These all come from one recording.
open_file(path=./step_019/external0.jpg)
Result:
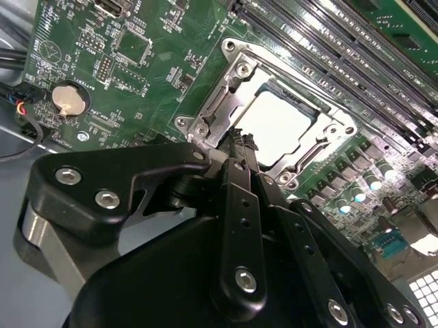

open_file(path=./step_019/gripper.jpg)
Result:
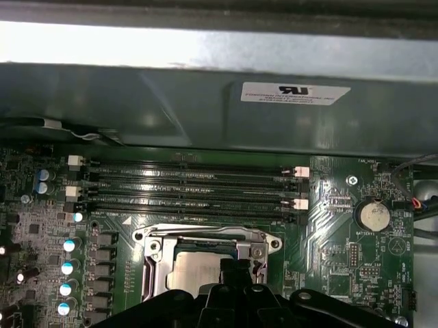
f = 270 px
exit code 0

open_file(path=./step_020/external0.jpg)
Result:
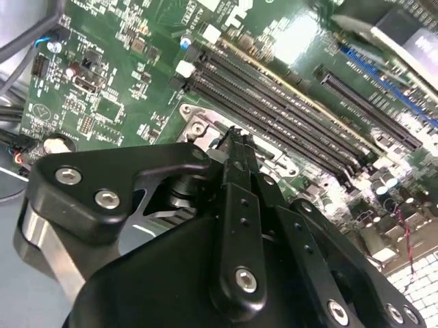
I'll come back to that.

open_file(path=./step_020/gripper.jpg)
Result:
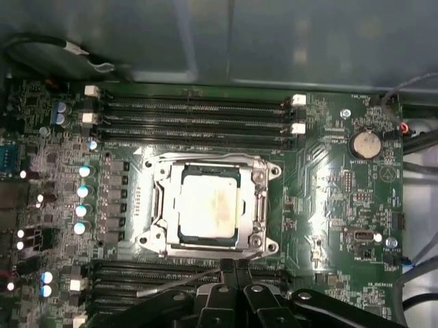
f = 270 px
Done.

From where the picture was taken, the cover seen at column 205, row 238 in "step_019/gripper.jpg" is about 18cm away.
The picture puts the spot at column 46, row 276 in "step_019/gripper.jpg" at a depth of 19cm.
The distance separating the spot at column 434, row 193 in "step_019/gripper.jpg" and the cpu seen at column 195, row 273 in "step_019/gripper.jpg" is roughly 19cm.
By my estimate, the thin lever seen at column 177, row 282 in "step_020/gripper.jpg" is 19cm from the camera.
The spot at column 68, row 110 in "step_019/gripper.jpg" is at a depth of 13cm.
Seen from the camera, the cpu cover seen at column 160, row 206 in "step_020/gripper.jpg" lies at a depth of 20cm.
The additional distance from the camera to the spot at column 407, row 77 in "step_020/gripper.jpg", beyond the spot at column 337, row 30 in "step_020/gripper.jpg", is 5cm.
